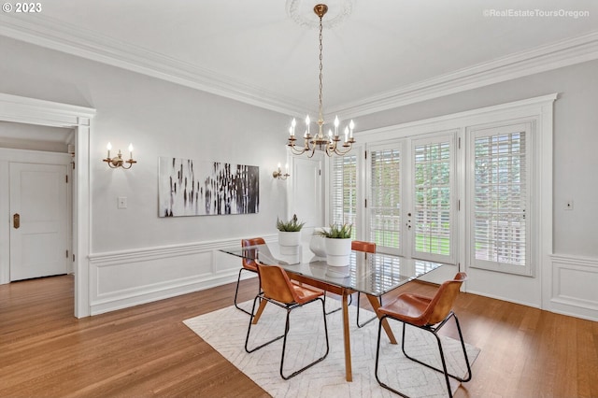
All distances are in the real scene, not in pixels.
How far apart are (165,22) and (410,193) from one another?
3747 mm

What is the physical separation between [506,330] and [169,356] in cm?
311

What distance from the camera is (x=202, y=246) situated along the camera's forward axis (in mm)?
3996

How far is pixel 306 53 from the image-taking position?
3312mm

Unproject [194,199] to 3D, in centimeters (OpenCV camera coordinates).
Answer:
(-141, 1, 391)

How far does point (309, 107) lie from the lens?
5203mm

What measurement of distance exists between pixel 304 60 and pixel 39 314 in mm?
4147

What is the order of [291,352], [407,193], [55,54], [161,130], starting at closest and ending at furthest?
[291,352] → [55,54] → [161,130] → [407,193]

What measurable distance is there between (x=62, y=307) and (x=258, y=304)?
2.28 m

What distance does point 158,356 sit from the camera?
2359 mm

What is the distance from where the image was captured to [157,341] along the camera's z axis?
102 inches

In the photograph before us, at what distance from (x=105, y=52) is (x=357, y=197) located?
13.1 ft

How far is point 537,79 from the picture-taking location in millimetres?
3361

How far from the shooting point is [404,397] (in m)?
1.87

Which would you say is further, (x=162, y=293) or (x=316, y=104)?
(x=316, y=104)

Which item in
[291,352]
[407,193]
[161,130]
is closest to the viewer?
[291,352]

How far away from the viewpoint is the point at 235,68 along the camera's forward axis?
147 inches

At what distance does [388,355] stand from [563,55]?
3.66m

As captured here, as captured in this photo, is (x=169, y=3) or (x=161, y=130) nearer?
(x=169, y=3)

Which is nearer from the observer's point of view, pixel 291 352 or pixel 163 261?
pixel 291 352

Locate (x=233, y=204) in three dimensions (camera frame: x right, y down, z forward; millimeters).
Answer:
(-982, 77, 4305)

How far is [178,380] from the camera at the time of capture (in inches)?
80.9

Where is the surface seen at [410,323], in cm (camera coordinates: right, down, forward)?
(74, 82, 190)
